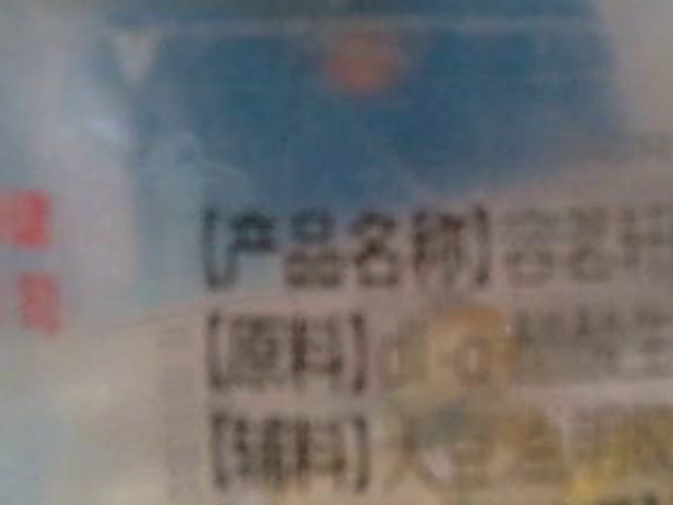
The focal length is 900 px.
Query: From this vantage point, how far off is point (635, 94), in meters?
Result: 0.047 m.
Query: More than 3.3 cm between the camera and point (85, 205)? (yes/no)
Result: Yes
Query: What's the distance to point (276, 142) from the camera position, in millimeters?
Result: Roughly 47 mm from the viewpoint.
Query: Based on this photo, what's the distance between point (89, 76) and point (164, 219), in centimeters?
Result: Looks like 0.9 cm.
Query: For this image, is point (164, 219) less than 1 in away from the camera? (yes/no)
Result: No
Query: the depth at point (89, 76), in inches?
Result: Looks like 1.9 in.
